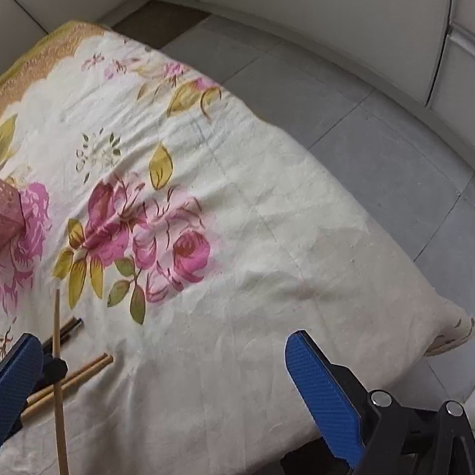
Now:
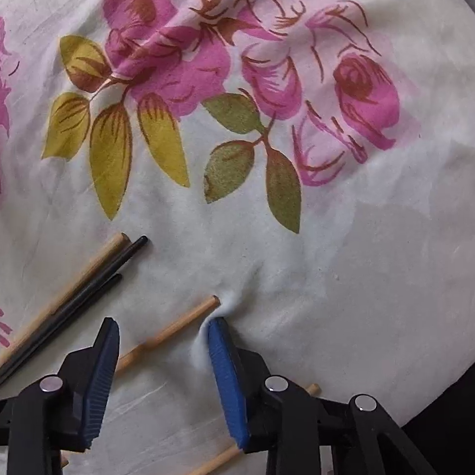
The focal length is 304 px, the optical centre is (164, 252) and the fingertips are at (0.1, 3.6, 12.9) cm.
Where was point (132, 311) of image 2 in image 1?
[71, 354]
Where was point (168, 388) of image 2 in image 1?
[79, 401]
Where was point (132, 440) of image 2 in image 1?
[57, 436]
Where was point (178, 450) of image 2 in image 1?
[78, 448]
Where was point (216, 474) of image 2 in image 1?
[99, 471]
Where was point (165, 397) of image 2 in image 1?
[76, 406]
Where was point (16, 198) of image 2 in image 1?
[37, 292]
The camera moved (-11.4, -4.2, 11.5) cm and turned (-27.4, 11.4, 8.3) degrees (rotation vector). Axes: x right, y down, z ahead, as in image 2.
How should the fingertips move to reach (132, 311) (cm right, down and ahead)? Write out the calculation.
In image 1: (71, 354)
Lens distortion: too large to triangulate
Depth: about 13.2 cm
Right of the camera = (x - centre x) * depth / focal length = (132 - 164) * 13.2 / 304 = -1.4 cm
Down from the camera = (y - centre y) * depth / focal length = (311 - 252) * 13.2 / 304 = 2.6 cm
Offset = (right, down, depth) - fingertips = (-1.4, 2.6, 13.2) - (0.1, 3.6, 12.9) = (-1.5, -1.0, 0.3) cm
If I closed now, would that point be between the fingertips? maybe
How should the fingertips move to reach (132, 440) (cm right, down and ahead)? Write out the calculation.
In image 1: (57, 436)
Lens distortion: too large to triangulate
Depth: about 15.0 cm
Right of the camera: about -1.8 cm
Down from the camera: about 10.8 cm
Offset = (right, down, depth) - fingertips = (-1.8, 10.8, 15.0) - (0.1, 3.6, 12.9) = (-1.9, 7.2, 2.1) cm
If I closed now, would that point be between the fingertips? no
